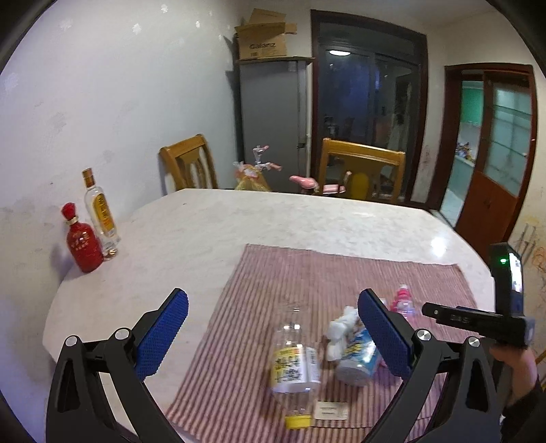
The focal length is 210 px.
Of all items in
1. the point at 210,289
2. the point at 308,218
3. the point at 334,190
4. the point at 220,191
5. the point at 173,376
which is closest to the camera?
the point at 173,376

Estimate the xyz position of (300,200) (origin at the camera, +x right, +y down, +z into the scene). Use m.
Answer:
(0.103, -0.107, 0.746)

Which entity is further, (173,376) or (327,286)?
(327,286)

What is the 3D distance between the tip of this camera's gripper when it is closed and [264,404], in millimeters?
226

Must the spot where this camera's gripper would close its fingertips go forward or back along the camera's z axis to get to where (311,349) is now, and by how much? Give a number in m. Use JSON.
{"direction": "forward", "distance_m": 0.118}

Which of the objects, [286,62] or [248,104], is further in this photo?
[248,104]

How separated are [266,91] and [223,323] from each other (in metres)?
1.763

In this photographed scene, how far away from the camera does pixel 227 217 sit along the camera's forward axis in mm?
648

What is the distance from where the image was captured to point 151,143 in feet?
2.549

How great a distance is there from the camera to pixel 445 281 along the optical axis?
0.387 metres

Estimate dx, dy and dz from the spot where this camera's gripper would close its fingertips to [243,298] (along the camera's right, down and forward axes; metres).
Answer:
(-0.054, 0.096, 0.258)

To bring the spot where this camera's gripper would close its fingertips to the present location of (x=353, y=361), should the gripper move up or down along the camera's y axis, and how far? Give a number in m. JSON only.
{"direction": "down", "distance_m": 0.138}

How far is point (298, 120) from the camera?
5.243 ft

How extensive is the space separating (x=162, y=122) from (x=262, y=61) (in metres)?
1.103

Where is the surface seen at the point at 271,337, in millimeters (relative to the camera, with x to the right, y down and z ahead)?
(-2, 177, 318)

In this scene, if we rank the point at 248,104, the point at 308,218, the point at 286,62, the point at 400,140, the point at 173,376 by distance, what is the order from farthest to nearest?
1. the point at 400,140
2. the point at 248,104
3. the point at 286,62
4. the point at 308,218
5. the point at 173,376

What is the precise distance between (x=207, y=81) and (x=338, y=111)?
1728mm

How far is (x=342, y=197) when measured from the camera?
96.8 centimetres

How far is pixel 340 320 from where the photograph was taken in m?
0.302

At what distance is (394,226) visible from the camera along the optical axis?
23.85 inches

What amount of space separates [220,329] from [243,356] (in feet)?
0.218

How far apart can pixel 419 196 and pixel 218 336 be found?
3094mm

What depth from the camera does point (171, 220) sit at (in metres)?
0.641

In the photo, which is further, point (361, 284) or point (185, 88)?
point (185, 88)

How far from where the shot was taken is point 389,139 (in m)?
2.311

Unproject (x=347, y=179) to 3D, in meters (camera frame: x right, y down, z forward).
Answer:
(0.350, -0.239, 0.920)

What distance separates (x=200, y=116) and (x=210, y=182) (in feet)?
1.465
